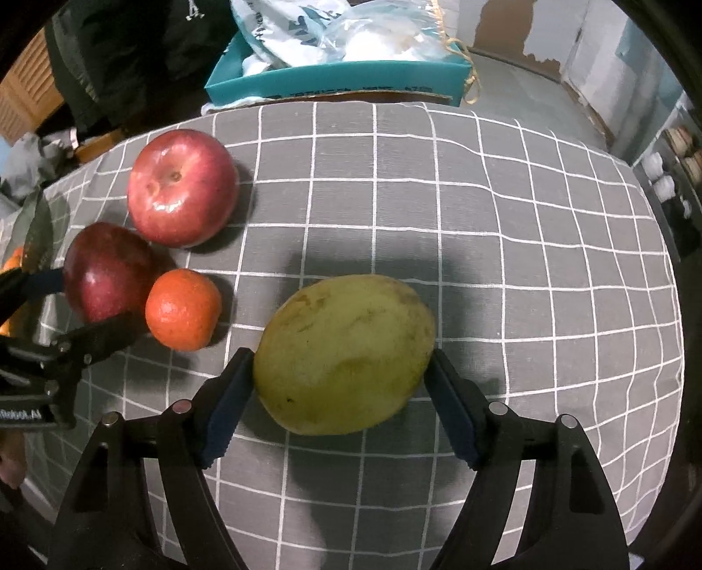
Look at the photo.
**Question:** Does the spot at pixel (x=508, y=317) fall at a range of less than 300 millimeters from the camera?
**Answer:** Yes.

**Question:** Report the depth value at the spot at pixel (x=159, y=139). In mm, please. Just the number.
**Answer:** 108

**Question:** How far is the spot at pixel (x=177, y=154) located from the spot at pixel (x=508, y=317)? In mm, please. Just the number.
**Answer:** 207

